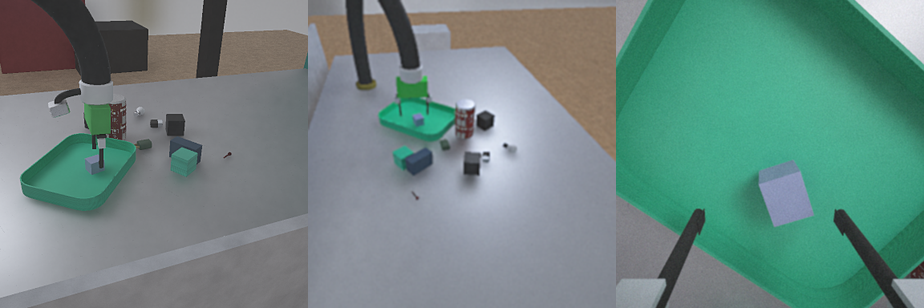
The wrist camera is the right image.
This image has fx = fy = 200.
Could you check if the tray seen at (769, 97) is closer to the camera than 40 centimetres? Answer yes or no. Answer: Yes
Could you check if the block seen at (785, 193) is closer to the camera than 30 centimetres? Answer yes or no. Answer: Yes
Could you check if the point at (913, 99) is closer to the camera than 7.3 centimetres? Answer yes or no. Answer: No
